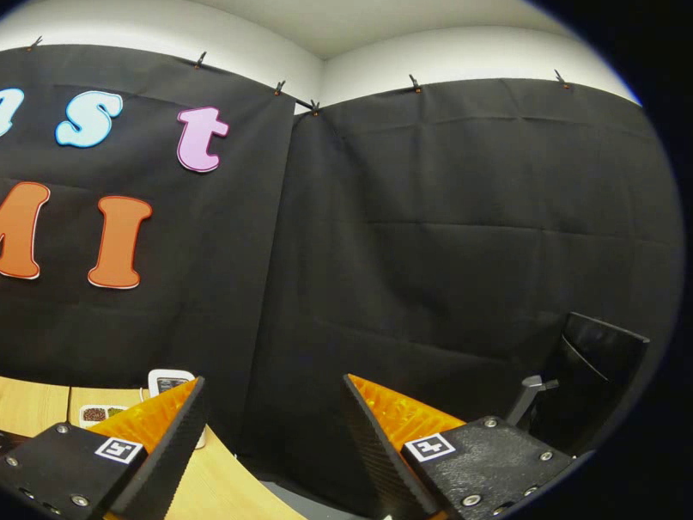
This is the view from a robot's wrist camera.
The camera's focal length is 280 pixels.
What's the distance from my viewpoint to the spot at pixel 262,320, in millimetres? 902 mm
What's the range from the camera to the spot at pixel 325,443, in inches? 26.5 in
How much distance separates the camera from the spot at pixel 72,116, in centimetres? 33.9 cm
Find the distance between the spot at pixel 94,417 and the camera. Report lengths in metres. 0.343 m
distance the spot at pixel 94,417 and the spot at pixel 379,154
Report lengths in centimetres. 113.6 cm
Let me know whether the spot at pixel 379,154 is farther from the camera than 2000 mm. No
